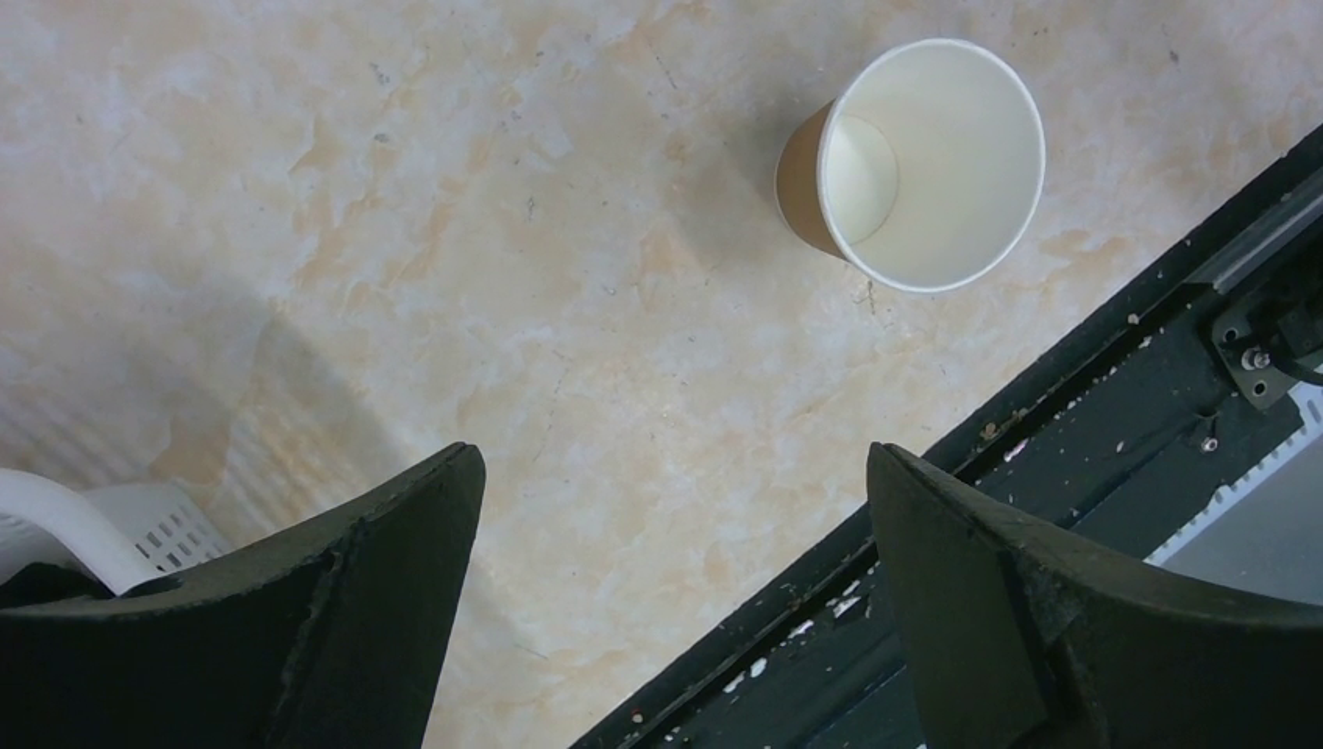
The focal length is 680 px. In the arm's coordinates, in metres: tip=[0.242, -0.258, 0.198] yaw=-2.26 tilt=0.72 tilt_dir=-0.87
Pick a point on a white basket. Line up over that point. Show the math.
White basket: pixel (63, 523)
Going straight down, the gripper lands at: (613, 354)
Offset right in the image: about -0.176 m
Offset up in the image: about -0.035 m
Image right, in the arm's axes = (cos(yaw), sin(yaw)) = (cos(-2.26), sin(-2.26)) = (-0.636, -0.772)
Image up, in the arm's axes = (-sin(yaw), cos(yaw)) = (0.772, -0.636)
Move = offset right * image right + offset up * image up = -0.176 * (-0.636, -0.772) + (-0.035) * (0.772, -0.636) = (0.085, 0.158) m
Goal = tip + move = (0.242, -0.258) + (0.085, 0.158) = (0.327, -0.100) m
Distance to move = sqrt(0.085^2 + 0.158^2) = 0.179 m
Lined up to begin with (within 0.02 m)? 0.179 >= 0.02, so no
